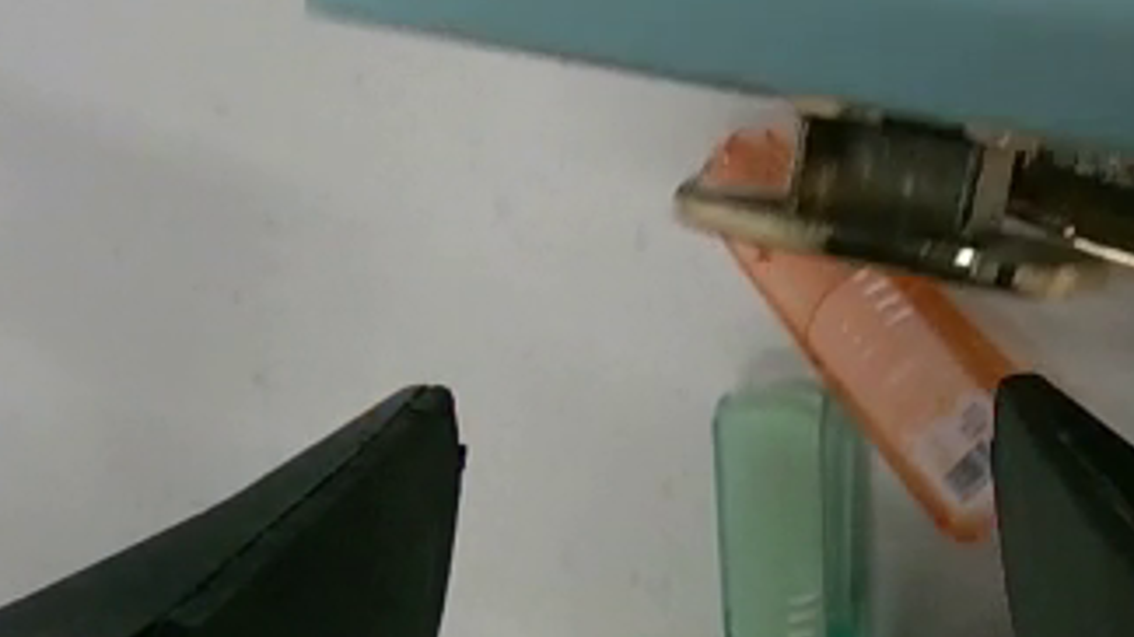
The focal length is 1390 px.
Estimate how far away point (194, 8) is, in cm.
33.4
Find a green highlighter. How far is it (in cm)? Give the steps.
Location: (785, 446)
Opposite edges: (721, 586), (865, 578)
Size in pixels = √((865 - 721)² + (586 - 578)²) = 144 px
True size ≈ 2.7 cm
Depth = focal length · true size / size in pixels = 1390 · 2.7 / 144 = 26.1 cm
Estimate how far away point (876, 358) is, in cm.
23.6
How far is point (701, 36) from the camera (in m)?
0.10
